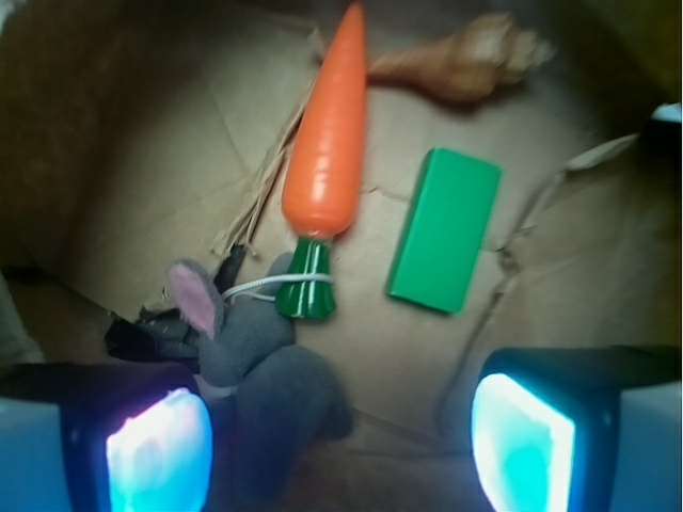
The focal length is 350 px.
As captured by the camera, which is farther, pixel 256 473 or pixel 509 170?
pixel 509 170

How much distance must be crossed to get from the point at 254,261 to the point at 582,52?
168mm

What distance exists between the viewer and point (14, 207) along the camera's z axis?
0.464ft

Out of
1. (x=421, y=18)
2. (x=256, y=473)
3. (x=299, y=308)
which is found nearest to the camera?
(x=256, y=473)

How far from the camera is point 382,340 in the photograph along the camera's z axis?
0.498 ft

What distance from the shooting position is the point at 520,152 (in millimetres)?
152

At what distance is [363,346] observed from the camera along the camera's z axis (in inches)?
5.99

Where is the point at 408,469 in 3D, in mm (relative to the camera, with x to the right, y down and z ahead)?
(36, 91, 149)

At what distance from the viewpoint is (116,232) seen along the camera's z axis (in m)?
0.159

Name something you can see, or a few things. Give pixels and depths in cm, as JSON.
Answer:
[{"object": "tan seashell", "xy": [459, 63], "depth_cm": 13.5}, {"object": "orange carrot", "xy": [329, 132], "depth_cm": 13.3}, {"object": "gray animal", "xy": [261, 368], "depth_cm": 12.0}, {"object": "green block", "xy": [445, 228], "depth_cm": 13.8}]

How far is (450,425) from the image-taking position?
0.489 feet

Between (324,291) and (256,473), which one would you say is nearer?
(256,473)

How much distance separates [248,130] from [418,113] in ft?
0.252

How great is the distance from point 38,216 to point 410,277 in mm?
166

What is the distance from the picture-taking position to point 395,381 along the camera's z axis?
0.151 meters

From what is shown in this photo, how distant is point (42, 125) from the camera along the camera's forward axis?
0.144 meters

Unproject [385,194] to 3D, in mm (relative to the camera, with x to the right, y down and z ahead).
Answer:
(27, -29, 155)

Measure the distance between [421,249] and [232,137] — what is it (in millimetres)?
97
